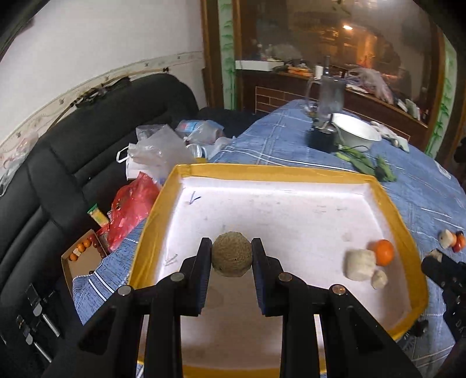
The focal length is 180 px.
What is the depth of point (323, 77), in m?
0.370
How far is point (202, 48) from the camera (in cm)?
113.1
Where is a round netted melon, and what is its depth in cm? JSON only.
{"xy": [232, 254], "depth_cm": 10.5}
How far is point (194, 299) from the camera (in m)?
0.066
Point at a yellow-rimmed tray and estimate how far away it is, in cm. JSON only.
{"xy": [261, 169], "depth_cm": 23.3}
